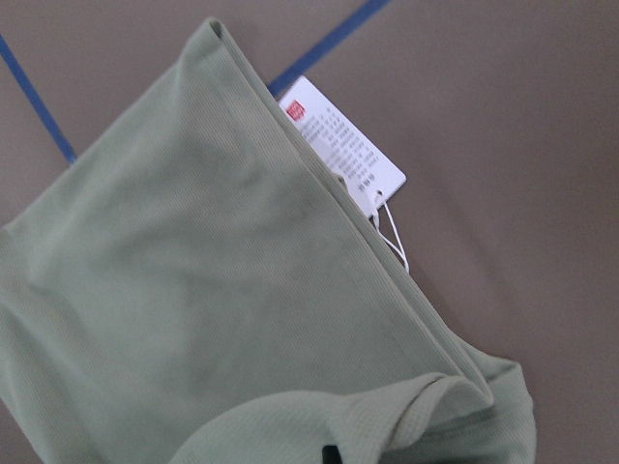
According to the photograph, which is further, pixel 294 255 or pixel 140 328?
pixel 140 328

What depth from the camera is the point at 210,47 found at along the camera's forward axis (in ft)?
1.030

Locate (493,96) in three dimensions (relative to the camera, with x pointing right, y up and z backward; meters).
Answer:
(0.114, 0.084, -0.279)

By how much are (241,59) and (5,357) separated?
309mm

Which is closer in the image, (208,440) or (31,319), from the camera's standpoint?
(208,440)

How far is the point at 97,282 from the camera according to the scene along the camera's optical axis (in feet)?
1.138

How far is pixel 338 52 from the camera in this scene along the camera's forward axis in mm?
303

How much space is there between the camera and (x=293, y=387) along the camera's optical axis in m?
0.309

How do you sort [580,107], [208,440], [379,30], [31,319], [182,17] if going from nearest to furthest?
[208,440] < [580,107] < [379,30] < [182,17] < [31,319]

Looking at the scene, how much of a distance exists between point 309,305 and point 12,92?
0.306 m

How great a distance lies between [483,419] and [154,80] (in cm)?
32.3

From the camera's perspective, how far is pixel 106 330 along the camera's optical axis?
0.347 meters

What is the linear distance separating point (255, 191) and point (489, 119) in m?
0.160

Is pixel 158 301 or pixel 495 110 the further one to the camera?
pixel 158 301

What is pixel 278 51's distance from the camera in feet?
1.022

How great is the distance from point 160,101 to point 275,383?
221mm

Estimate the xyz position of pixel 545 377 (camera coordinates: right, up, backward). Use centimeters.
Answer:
(14.3, -9.0, -27.2)

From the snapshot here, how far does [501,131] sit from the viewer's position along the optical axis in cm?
27.9

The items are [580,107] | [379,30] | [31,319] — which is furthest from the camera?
[31,319]

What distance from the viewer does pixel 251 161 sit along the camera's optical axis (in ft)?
1.024

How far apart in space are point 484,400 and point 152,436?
0.787 ft

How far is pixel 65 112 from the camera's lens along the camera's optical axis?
0.356 m

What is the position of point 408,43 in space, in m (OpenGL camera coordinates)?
(0.064, 0.122, -0.292)
